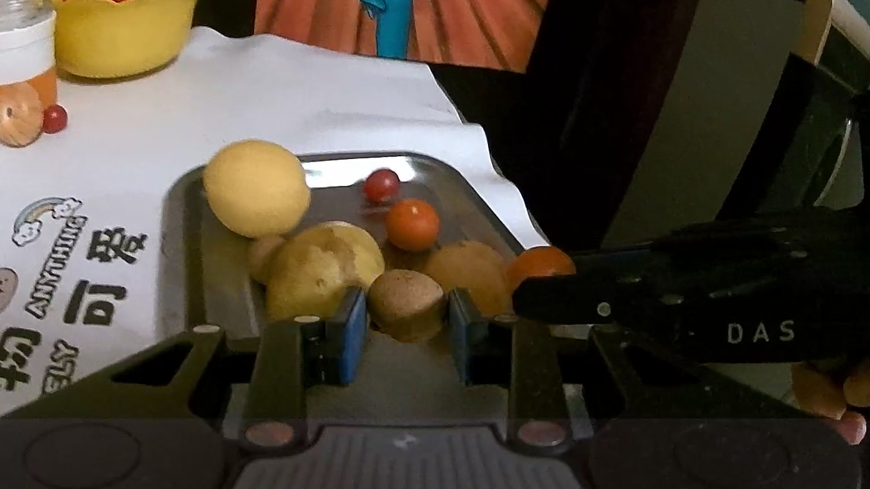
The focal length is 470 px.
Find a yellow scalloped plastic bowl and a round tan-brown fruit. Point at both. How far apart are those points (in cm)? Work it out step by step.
Yellow scalloped plastic bowl: at (102, 37), depth ≈ 36.2 cm
Round tan-brown fruit: at (403, 299), depth ≈ 15.4 cm
Offset across the image ≈ 34.6 cm
Depth offset = 36.2 - 15.4 = 20.8 cm
Total distance = sqrt(offset across the image^2 + depth offset^2) = sqrt(34.6^2 + 20.8^2) = 40.4 cm
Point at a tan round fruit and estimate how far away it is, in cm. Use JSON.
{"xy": [258, 192], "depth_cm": 24.4}
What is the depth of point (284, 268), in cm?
19.7
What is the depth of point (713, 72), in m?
0.645
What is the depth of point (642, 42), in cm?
81.6
